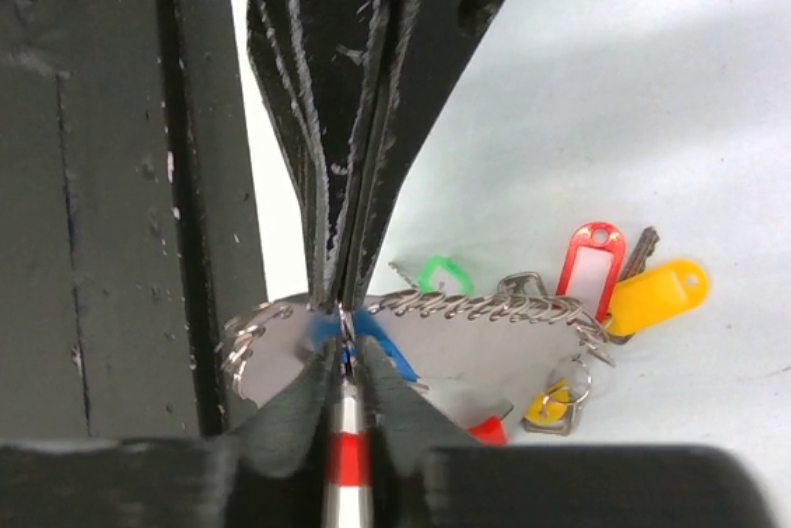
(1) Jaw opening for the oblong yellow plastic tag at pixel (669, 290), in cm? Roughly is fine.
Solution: 2 cm
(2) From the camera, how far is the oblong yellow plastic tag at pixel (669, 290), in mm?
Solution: 232 mm
